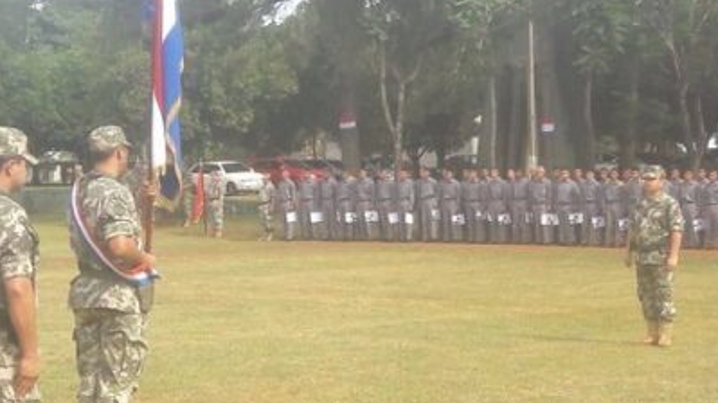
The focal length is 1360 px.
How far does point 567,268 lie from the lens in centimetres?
2201

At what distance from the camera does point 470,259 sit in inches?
961

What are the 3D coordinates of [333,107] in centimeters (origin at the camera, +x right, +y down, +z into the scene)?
(-103, -389, 5616)

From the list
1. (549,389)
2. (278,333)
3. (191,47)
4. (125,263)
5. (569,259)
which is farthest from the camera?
(191,47)

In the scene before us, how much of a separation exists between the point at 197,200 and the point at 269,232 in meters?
5.51

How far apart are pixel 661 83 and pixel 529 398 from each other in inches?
1474

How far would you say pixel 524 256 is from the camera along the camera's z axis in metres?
24.8

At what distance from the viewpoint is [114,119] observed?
49667 mm

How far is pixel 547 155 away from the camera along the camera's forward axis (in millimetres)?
35435

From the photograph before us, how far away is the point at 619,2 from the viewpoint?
34.1m

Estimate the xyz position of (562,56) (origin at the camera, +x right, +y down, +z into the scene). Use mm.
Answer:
(5658, -4034, 37711)

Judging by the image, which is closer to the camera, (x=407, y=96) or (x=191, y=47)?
(x=191, y=47)

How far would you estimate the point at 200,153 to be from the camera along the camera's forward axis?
182 feet

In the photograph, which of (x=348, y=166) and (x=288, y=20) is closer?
(x=348, y=166)

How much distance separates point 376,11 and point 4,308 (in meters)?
31.9

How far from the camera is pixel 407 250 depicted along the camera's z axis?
26830 mm

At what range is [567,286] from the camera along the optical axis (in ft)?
62.2

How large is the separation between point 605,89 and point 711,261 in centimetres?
2253

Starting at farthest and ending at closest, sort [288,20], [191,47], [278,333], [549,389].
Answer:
[288,20], [191,47], [278,333], [549,389]

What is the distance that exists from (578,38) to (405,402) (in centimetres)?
2652

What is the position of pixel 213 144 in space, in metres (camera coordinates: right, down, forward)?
(-5.99, -2.33, 56.42)

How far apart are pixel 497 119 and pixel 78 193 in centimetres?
3636

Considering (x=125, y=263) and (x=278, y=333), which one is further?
(x=278, y=333)
